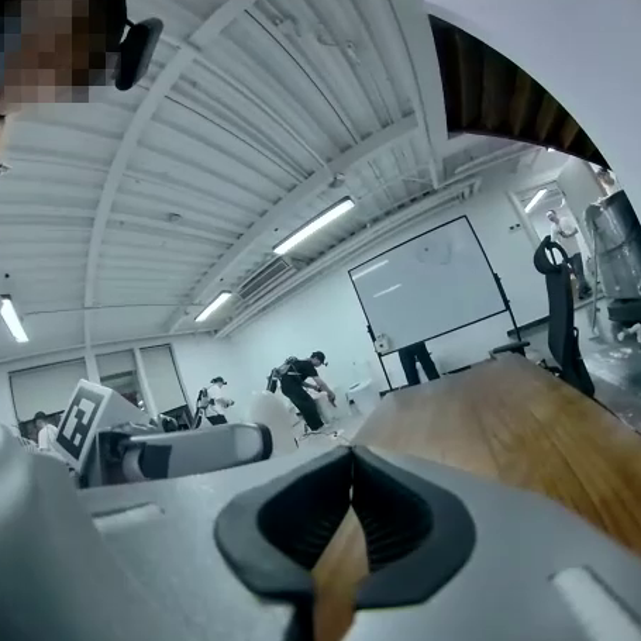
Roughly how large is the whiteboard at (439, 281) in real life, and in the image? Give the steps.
Actual span ~ 118.3 cm
Edge pixels: (364, 313), (487, 262)
Span in the image = sqrt((487 - 364)**2 + (313 - 262)**2) = 133 px
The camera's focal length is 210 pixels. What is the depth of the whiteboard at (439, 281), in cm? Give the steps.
Distance = focal length * actual span / span in the image = 210 * 118.3 / 133 = 186.8 cm
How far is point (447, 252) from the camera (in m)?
1.682
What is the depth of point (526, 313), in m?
2.644
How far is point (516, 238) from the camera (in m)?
2.567
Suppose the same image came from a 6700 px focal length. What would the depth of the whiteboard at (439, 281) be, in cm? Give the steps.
Distance = focal length * actual span / span in the image = 6700 * 118.3 / 133 = 5959.5 cm
